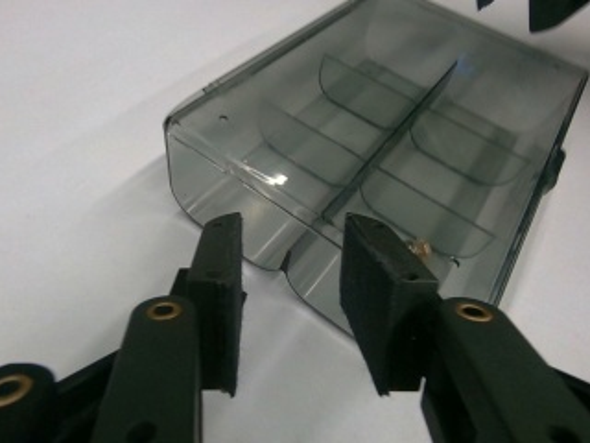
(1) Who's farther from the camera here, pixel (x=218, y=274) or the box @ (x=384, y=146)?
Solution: box @ (x=384, y=146)
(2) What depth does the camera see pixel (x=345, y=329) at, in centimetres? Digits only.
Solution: 15.8
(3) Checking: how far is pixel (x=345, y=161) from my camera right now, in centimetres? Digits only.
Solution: 21.5
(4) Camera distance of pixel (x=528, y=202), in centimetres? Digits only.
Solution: 15.9
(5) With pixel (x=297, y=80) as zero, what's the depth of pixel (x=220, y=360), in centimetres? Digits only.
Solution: -13.9
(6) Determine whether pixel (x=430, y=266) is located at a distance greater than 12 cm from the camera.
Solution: Yes.
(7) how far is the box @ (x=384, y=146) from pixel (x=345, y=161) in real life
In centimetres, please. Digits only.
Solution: 2.7
